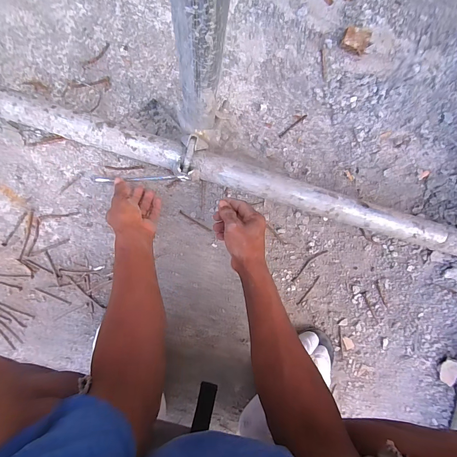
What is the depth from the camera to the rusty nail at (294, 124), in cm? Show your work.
Edge pixels: (278, 136), (306, 114)
Actual span across the line of sight ≈ 7.4 cm
Apparent span = √((306 − 278)² + (136 − 114)²) = 36 px
Focal length ≈ 290 px
Depth = focal length × actual span ÷ apparent span = 290 × 7.4 ÷ 36 = 59.6 cm
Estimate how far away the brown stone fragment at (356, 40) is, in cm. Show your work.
Edge pixels: (343, 34), (370, 44)
Actual span across the line of sight ≈ 5.7 cm
Apparent span = √((370 − 343)² + (44 − 34)²) = 29 px
Depth = focal length × actual span ÷ apparent span = 290 × 5.7 ÷ 29 = 57.0 cm
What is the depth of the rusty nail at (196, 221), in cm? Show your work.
Edge pixels: (179, 211), (211, 232)
Actual span across the line of sight ≈ 7.8 cm
Apparent span = √((211 − 179)² + (232 − 211)²) = 38 px
Depth = focal length × actual span ÷ apparent span = 290 × 7.8 ÷ 38 = 59.5 cm
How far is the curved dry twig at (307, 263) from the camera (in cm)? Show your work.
Edge pixels: (290, 281), (326, 249)
Actual span across the line of sight ≈ 9.9 cm
Apparent span = √((326 − 290)² + (281 − 249)²) = 48 px
Depth = focal length × actual span ÷ apparent span = 290 × 9.9 ÷ 48 = 59.8 cm
